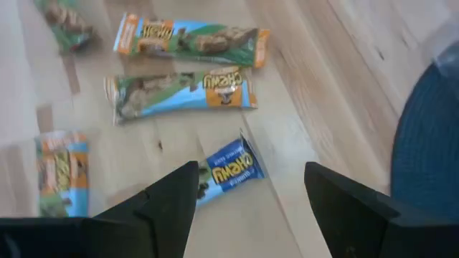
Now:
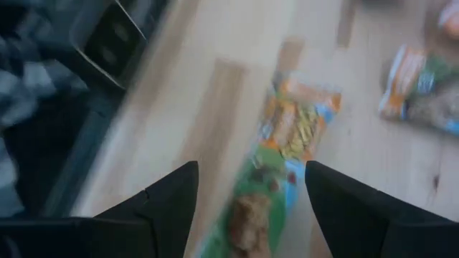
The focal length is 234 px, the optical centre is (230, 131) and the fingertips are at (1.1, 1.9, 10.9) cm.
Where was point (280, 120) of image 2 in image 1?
[46, 171]
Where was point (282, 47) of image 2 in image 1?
[38, 115]
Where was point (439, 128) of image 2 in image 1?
[140, 116]
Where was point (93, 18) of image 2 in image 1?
out of view
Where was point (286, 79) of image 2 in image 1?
[44, 142]
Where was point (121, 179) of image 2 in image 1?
out of view
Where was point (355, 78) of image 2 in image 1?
[93, 111]
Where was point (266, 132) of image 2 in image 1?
[41, 184]
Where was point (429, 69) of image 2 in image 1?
[122, 86]
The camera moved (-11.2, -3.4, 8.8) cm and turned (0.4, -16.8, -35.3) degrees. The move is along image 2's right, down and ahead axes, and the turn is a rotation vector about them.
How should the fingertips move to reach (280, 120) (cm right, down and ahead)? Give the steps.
Match in image 1: (46, 171)
Lens distortion: small
Without the rotation = (46, 171) rotated by (-0.4, 16.8, 35.3) degrees = (143, 89)
Disparity in x = 143 - 280 = -137 px
Pixels from centre = 143 - 230 = -87 px
Depth = (focal length · move right - pixels from centre · move ahead) / disparity = (234 · (-11.2) - (-87) · 8.8) / (-137) = (-2620.8 - (-765.6)) / (-137) = -1855.2 / (-137) = 13.5 cm
Right of the camera = (x - centre x) · depth / focal length = (280 - 230) · 13.5 / 234 = 2.9 cm
Down from the camera = (y - centre y) · depth / focal length = (120 - 131) · 13.5 / 234 = -0.6 cm
From the fingertips = (right, down, depth) - fingertips = (2.9, -0.6, 13.5) - (1.1, 1.9, 10.9) = (1.8, -2.5, 2.6) cm
If I closed now, would that point be between the fingertips? no
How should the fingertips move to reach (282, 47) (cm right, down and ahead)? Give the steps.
Match in image 1: (38, 115)
Lens distortion: small
Without the rotation = (38, 115) rotated by (-0.4, 16.8, 35.3) degrees = (165, 46)
Disparity in x = 165 - 282 = -117 px
Pixels from centre = 165 - 230 = -65 px
Depth = (focal length · move right - pixels from centre · move ahead) / disparity = (234 · (-11.2) - (-65) · 8.8) / (-117) = (-2620.8 - (-572)) / (-117) = -2048.8 / (-117) = 17.5 cm
Right of the camera = (x - centre x) · depth / focal length = (282 - 230) · 17.5 / 234 = 3.9 cm
Down from the camera = (y - centre y) · depth / focal length = (47 - 131) · 17.5 / 234 = -6.3 cm
From the fingertips = (right, down, depth) - fingertips = (3.9, -6.3, 17.5) - (1.1, 1.9, 10.9) = (2.8, -8.2, 6.6) cm
If I closed now, would that point be between the fingertips? no
